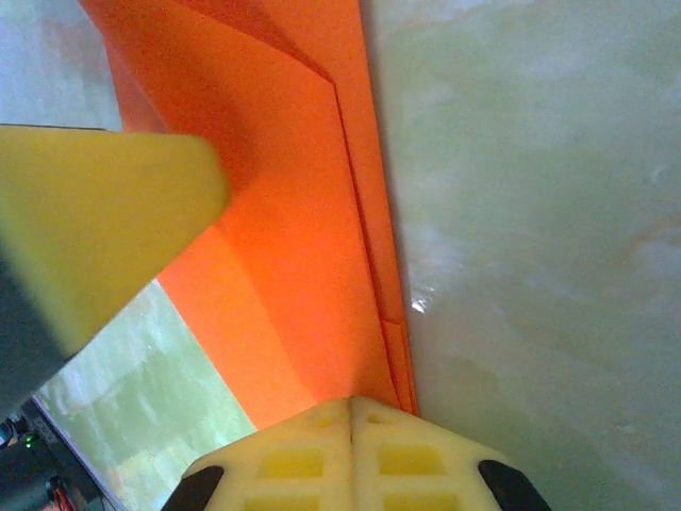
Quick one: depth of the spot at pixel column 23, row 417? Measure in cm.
Approx. 39.3 cm
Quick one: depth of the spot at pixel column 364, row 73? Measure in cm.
Approx. 6.9 cm
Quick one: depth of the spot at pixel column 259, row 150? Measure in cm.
Approx. 8.6 cm
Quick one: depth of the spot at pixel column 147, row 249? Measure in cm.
Approx. 7.0 cm
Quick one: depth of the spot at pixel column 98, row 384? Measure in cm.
Approx. 23.0 cm
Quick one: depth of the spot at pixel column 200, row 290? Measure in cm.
Approx. 12.3 cm
